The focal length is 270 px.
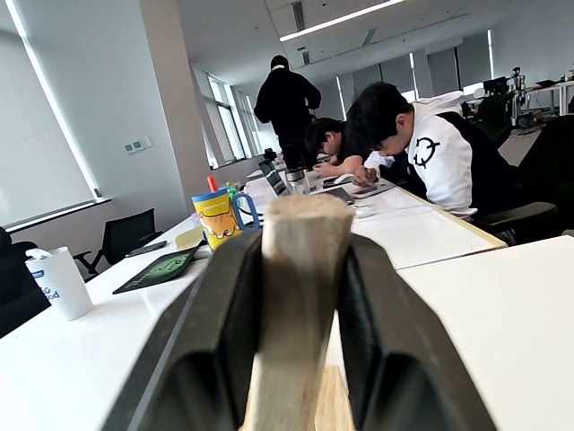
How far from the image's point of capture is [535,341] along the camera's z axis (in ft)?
0.90

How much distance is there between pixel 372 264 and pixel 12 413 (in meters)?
0.58

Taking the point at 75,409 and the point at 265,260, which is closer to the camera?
the point at 265,260

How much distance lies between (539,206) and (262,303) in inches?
40.96

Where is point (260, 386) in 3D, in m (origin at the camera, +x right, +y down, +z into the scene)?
(-0.010, 0.050, 0.086)

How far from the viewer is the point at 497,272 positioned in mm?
396

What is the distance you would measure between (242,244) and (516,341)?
33.6 centimetres

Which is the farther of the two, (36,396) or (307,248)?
(36,396)

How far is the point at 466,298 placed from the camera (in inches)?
14.22

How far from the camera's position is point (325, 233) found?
7.3 centimetres

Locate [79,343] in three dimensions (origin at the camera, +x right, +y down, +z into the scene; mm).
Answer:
(-419, 225, 536)

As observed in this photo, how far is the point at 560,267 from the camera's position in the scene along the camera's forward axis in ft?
1.20

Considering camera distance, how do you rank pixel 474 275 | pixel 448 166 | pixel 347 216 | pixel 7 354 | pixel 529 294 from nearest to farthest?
pixel 347 216 → pixel 529 294 → pixel 474 275 → pixel 7 354 → pixel 448 166

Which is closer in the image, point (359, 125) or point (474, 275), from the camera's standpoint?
point (474, 275)

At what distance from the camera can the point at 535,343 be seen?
10.68 inches

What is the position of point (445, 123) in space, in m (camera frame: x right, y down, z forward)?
(0.472, -0.325, 0.847)

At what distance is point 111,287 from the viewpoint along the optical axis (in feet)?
2.68

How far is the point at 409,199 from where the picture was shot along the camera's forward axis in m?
0.85

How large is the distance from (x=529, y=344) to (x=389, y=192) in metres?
0.77

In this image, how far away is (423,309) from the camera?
0.198 feet

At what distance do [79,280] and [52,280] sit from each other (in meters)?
0.06

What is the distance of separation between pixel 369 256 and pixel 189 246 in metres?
1.04

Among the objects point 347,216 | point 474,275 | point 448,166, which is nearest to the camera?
point 347,216
